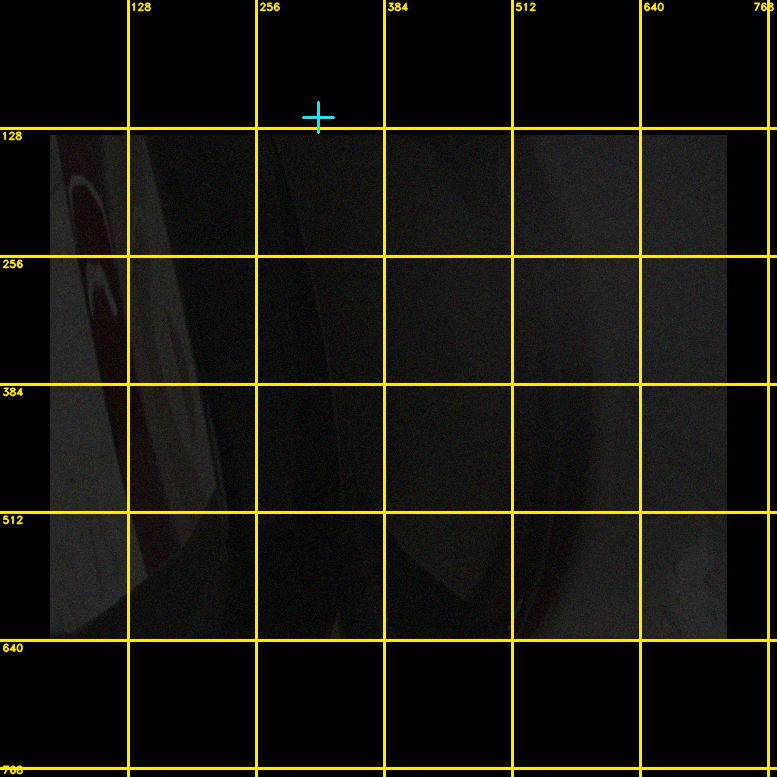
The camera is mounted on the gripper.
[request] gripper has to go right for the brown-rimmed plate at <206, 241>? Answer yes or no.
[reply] No
